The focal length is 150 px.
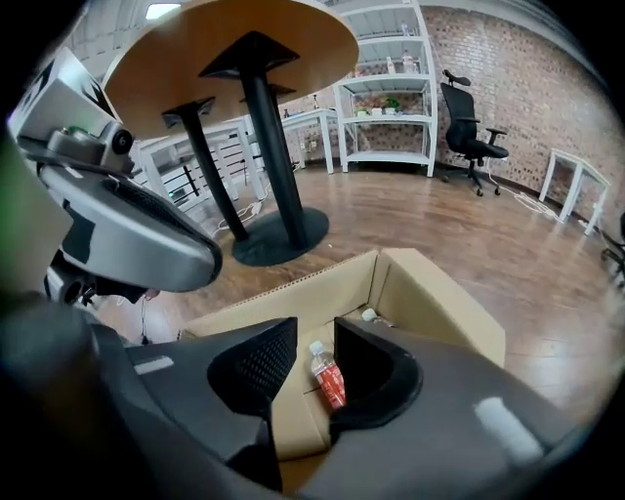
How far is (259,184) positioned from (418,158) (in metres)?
1.634

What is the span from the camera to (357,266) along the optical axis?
10.73 inches

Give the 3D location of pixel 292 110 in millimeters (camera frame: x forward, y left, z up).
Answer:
(1977, 359, 2341)

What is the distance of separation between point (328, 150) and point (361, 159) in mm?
431

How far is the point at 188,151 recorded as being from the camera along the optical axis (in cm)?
84.9

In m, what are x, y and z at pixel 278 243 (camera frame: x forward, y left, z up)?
(0.718, 0.172, 0.017)

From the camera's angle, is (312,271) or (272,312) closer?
(272,312)

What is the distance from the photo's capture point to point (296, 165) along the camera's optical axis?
242.4 cm

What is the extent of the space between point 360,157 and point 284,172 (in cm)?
138.8

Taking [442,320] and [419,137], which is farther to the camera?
[419,137]

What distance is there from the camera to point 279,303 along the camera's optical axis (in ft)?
0.831

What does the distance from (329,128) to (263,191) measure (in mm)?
1611

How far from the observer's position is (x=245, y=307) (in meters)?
0.228

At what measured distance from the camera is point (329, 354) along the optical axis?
10.86 inches

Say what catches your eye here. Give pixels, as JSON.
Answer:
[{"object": "round wooden counter", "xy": [244, 38]}]

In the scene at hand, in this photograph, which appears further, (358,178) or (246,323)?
(358,178)

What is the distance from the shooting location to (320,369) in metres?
0.252

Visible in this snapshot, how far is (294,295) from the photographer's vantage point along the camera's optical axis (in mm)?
255
